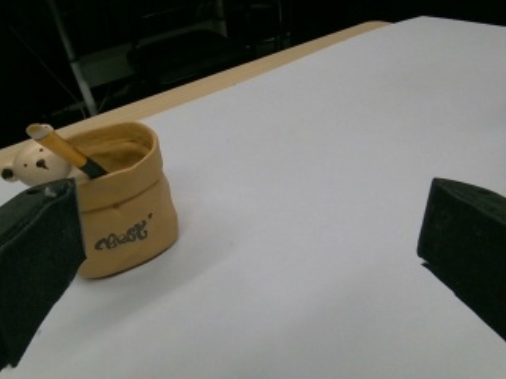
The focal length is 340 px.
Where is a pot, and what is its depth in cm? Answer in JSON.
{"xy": [125, 202], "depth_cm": 20.1}
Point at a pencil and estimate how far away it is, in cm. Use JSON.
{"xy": [62, 149], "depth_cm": 15.2}
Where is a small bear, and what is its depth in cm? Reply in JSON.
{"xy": [38, 165], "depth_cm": 16.9}
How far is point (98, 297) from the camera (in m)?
0.219
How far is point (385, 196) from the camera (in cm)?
26.1
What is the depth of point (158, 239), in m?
0.230
